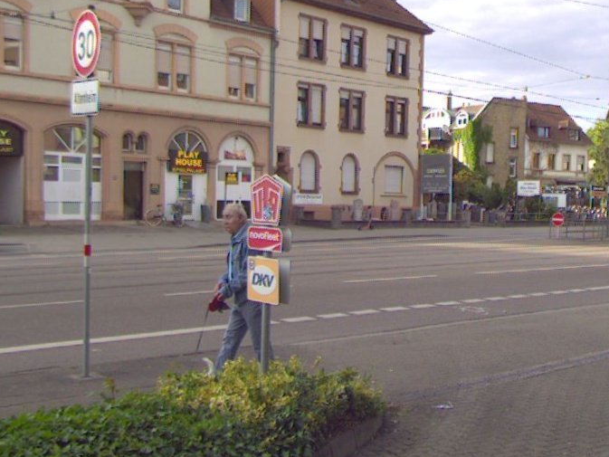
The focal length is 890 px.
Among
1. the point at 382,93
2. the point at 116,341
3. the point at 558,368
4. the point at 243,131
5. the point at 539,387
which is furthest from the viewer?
the point at 382,93

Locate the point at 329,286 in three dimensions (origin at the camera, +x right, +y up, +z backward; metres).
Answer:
(0.50, -1.05, -16.74)

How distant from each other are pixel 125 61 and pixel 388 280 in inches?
968

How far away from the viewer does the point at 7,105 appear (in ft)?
117

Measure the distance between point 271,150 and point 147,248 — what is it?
1988 centimetres

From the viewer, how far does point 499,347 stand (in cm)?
1055

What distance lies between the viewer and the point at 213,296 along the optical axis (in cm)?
791

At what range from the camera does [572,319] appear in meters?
12.7

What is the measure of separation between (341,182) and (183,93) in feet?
37.8

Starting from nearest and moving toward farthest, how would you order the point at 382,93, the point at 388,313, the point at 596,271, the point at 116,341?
the point at 116,341, the point at 388,313, the point at 596,271, the point at 382,93

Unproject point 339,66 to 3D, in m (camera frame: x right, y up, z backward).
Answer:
(1.98, 8.45, -48.54)

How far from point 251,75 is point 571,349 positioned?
35.7 meters

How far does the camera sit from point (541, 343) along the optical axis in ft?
35.4

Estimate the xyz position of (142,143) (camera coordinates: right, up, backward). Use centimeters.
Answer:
(-706, 361, -4018)

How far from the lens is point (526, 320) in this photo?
498 inches

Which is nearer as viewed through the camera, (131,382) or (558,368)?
(131,382)

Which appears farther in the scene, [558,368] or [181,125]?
[181,125]

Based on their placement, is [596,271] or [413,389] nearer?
[413,389]

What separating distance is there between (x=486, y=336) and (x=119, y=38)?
3102cm

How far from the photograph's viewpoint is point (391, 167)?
5242cm

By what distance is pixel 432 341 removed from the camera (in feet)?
35.5

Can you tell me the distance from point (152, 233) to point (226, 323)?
2561 centimetres

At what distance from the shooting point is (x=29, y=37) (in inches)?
1424
